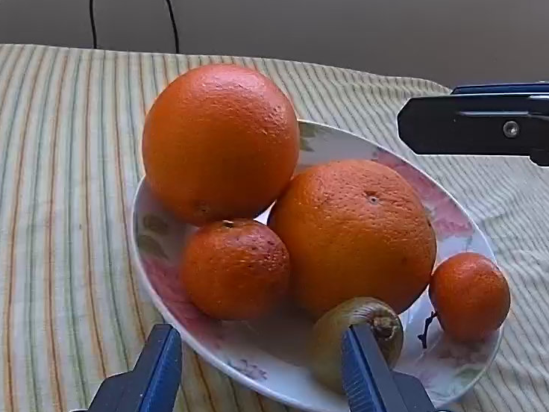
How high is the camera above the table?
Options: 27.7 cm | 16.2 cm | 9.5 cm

16.2 cm

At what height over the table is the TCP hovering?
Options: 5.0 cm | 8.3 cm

5.0 cm

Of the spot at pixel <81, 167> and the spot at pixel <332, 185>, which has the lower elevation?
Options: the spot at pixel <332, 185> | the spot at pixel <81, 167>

the spot at pixel <81, 167>

